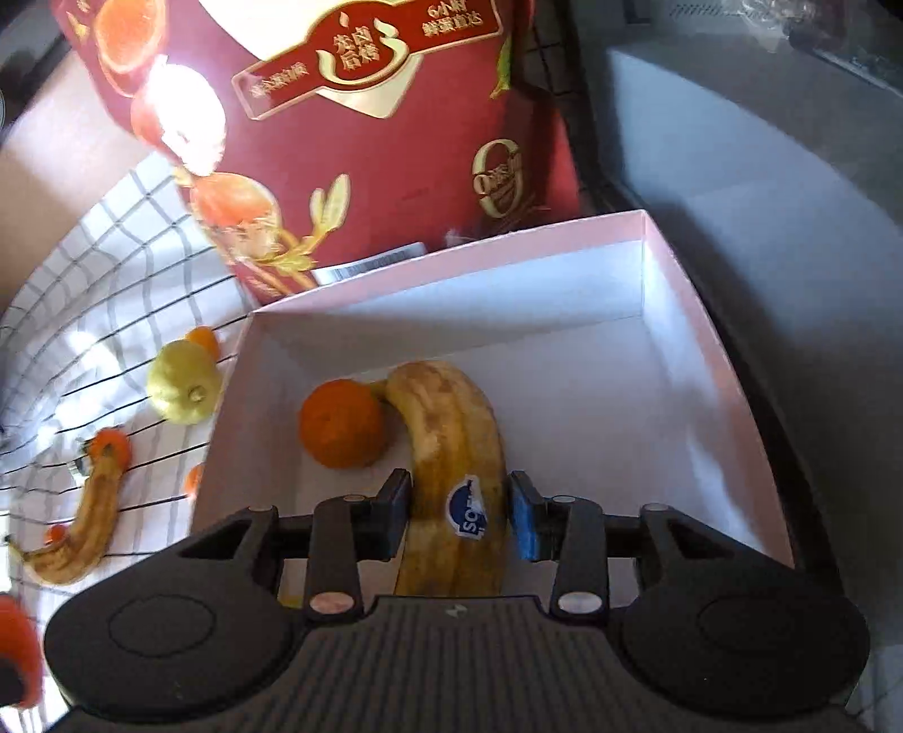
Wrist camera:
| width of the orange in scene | 4.2 centimeters |
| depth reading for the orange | 18.1 centimeters |
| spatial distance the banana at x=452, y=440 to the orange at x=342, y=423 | 5.4 centimeters |
